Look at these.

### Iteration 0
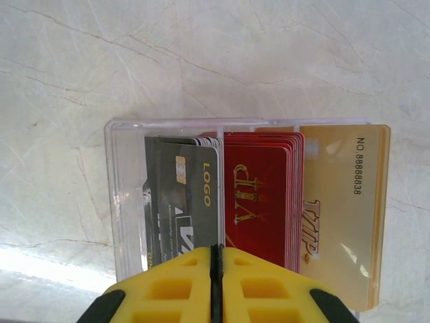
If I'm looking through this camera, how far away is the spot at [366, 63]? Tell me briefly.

18.9 centimetres, roughly.

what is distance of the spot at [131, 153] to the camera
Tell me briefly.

15.2 centimetres or so.


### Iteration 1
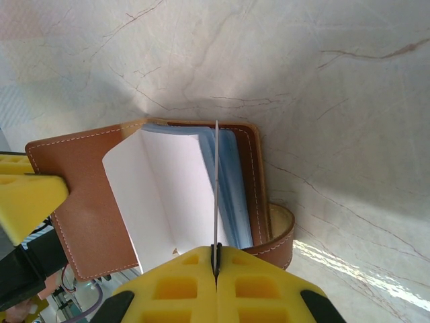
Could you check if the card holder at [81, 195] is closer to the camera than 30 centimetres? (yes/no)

yes

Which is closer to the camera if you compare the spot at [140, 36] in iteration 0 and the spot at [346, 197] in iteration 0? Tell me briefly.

the spot at [346, 197] in iteration 0

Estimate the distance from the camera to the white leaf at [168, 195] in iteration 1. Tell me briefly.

14.7 centimetres, roughly.


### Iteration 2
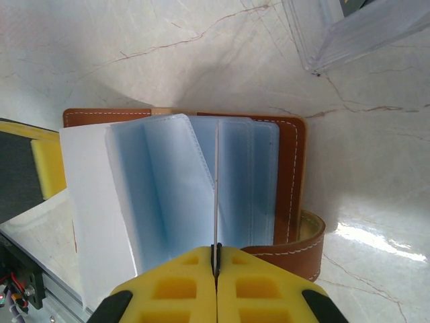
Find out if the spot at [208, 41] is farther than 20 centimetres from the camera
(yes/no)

no

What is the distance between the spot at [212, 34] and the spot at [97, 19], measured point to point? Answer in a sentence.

It comes to 9.5 centimetres.

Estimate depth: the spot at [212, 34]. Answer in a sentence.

I'd say 13.4 centimetres.

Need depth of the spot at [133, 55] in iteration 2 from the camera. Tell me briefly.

Approximately 16.8 centimetres.


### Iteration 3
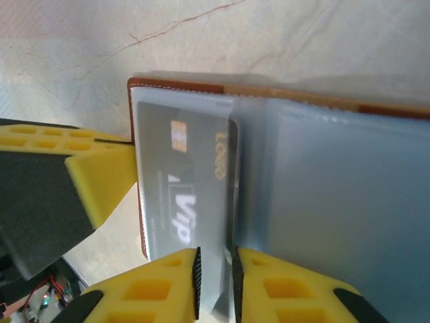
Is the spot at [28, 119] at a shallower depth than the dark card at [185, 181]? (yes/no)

no

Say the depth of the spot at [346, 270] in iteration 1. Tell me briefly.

Roughly 11.5 centimetres.

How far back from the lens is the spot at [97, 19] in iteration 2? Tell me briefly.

Roughly 17.8 centimetres.

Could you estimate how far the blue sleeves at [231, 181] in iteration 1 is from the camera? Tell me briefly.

12.1 centimetres.

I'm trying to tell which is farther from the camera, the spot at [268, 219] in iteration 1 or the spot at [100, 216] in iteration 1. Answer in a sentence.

I'd go with the spot at [100, 216] in iteration 1.

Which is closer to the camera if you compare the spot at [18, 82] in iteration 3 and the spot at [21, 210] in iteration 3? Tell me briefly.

the spot at [21, 210] in iteration 3

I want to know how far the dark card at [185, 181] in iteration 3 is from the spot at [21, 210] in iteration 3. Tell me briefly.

About 6.3 centimetres, straight-line.

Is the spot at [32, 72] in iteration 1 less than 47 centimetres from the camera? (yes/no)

yes

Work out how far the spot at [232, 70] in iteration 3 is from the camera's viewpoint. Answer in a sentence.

It's roughly 8.9 centimetres from the lens.

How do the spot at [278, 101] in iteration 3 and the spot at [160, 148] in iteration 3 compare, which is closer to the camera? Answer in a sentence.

The nearer one is the spot at [278, 101] in iteration 3.

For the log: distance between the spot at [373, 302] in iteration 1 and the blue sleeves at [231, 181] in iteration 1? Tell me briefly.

Around 8.0 centimetres, point to point.

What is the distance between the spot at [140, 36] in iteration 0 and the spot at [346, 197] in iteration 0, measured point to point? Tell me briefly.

Straight line: 13.4 centimetres.

